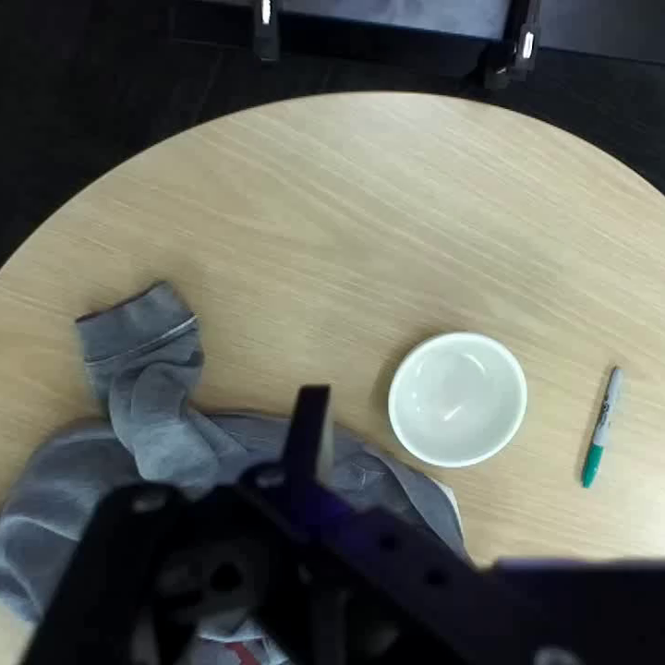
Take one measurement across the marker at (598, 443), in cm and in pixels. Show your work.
Real span ~ 13.2 cm
Edge pixels: (587, 488), (619, 367)
Span in pixels = sqrt((619 - 587)**2 + (488 - 367)**2) = 125 px
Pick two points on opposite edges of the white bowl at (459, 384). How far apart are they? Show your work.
Real span ~ 12.7 cm
Edge pixels: (389, 399), (525, 399)
Span in pixels = 525 - 389 = 136 px
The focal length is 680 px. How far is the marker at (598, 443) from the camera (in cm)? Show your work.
Depth = focal length * real span / span in pixels = 680 * 13.2 / 125 = 71.8 cm
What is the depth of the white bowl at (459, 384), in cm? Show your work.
Depth = focal length * real span / span in pixels = 680 * 12.7 / 136 = 63.5 cm
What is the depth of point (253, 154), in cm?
60.2
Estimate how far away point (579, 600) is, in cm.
8.9
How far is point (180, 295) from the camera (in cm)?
62.4
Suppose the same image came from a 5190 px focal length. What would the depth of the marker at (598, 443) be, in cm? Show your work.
Depth = focal length * real span / span in pixels = 5190 * 13.2 / 125 = 548.1 cm
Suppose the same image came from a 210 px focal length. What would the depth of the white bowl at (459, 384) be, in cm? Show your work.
Depth = focal length * real span / span in pixels = 210 * 12.7 / 136 = 19.6 cm
